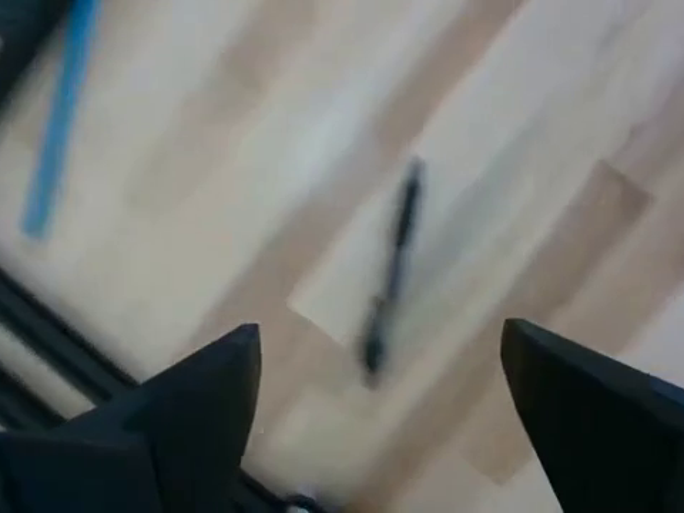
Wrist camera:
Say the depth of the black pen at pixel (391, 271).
Roughly 285mm from the viewpoint.
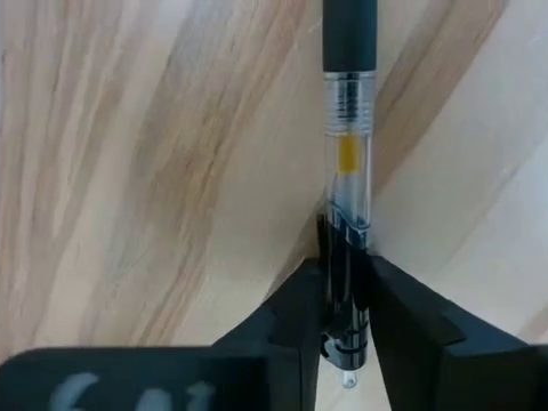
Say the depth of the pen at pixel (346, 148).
Roughly 84mm from the viewpoint.
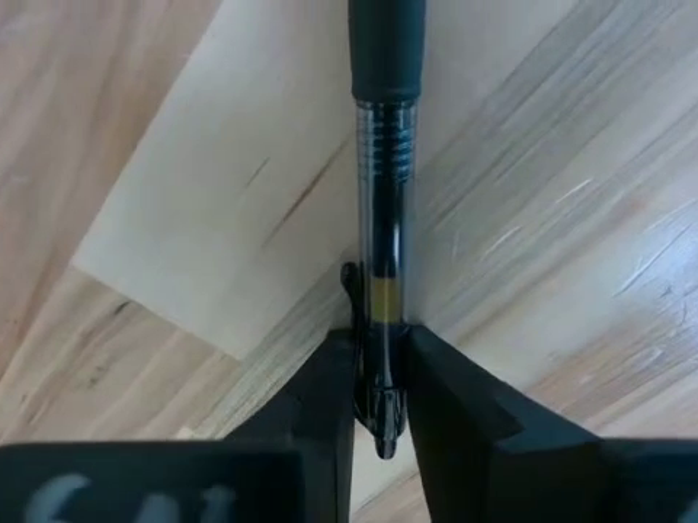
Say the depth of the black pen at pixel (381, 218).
Roughly 80mm from the viewpoint.
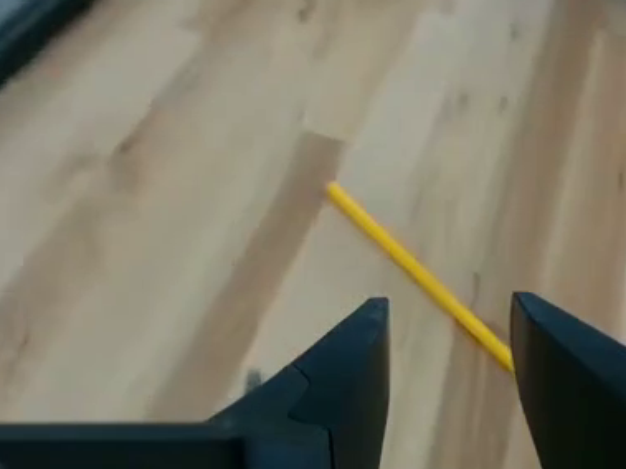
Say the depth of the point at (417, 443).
Roughly 244mm from the viewpoint.
